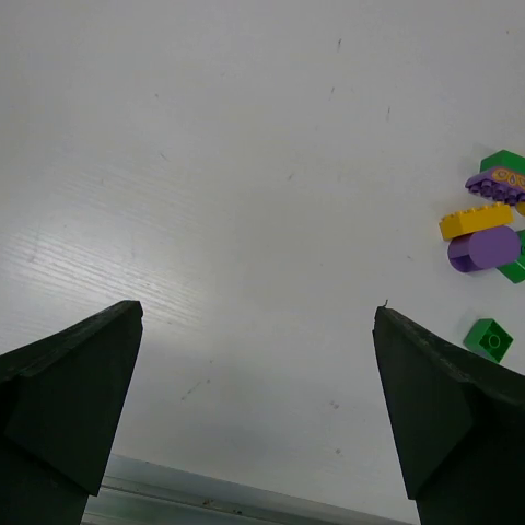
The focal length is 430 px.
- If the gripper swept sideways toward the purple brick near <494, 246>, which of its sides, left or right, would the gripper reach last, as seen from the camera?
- Right
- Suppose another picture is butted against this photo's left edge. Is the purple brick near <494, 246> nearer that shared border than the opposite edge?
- No
